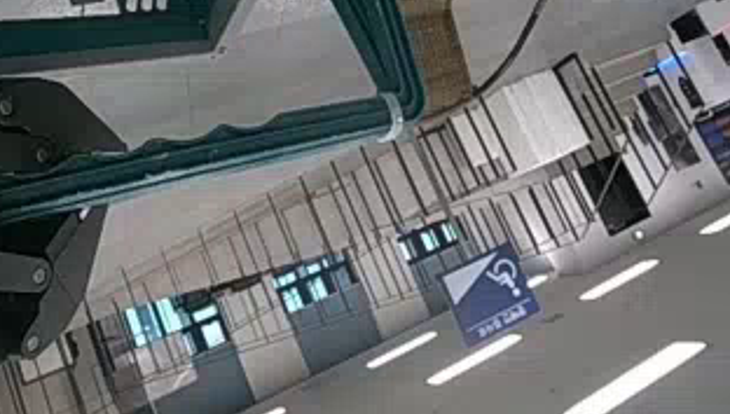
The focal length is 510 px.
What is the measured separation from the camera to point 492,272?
12.616 ft

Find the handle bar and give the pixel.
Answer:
(209,153)

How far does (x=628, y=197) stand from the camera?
635.5 cm

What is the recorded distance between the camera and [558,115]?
4.985 m

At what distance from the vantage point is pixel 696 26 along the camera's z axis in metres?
5.393

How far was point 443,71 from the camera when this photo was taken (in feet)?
5.626

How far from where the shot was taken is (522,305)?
3.874 metres
